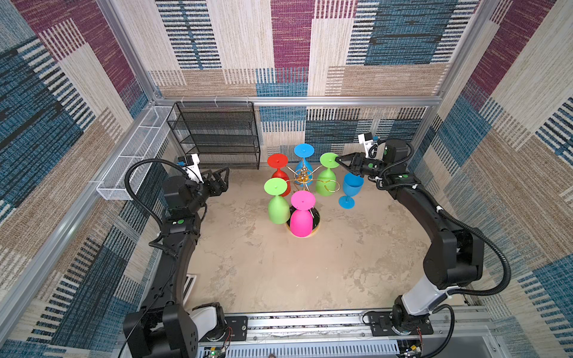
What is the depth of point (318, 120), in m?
1.070
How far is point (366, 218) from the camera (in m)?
1.015
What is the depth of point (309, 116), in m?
1.056
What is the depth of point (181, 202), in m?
0.565
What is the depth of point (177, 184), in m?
0.566
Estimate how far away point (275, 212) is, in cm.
81.2
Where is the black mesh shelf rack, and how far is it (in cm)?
(218, 130), 110.2 cm
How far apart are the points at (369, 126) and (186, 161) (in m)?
0.858
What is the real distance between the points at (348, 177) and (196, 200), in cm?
60.8
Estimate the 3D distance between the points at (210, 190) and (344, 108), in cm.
69.4
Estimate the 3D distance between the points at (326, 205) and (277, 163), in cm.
36.9
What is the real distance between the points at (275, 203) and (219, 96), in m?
0.530
